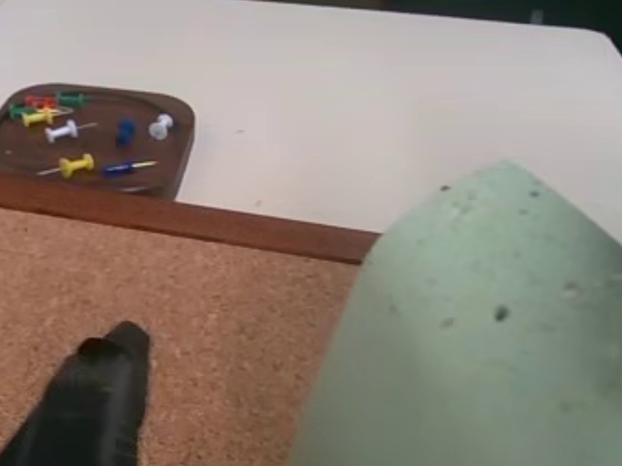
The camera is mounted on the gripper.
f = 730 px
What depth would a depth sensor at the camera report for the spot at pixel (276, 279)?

0.241 meters

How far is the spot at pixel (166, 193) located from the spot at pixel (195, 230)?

0.033 meters

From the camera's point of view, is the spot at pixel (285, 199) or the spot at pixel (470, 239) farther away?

The spot at pixel (285, 199)

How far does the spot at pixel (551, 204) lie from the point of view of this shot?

0.095 meters

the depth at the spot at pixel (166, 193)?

0.282 meters

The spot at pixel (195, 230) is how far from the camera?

0.257 meters

